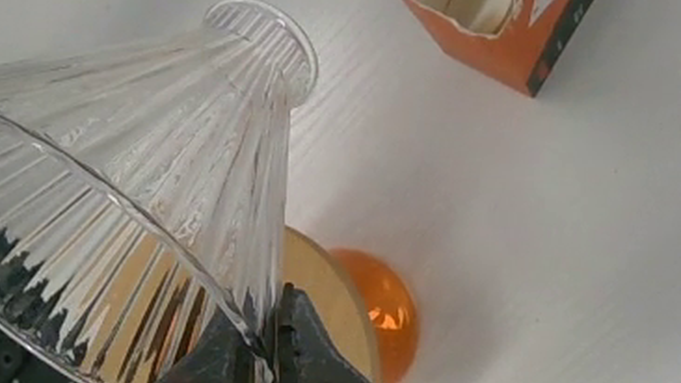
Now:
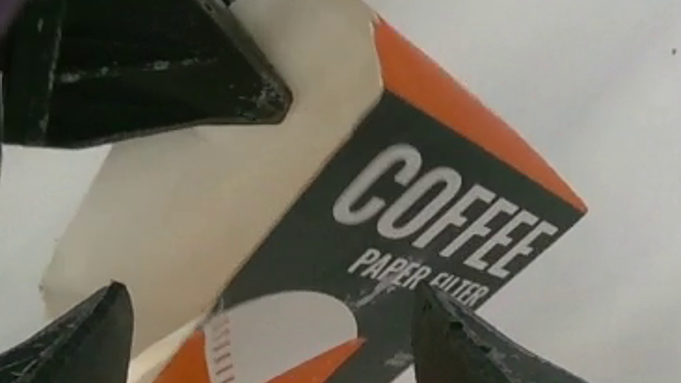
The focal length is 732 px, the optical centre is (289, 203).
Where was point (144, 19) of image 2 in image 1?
out of view
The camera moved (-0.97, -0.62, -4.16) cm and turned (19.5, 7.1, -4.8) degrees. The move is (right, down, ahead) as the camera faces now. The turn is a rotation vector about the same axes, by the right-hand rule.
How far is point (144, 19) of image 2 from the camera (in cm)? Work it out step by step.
Match in image 1: out of view, so can't triangulate
Depth ~ 17.8 cm
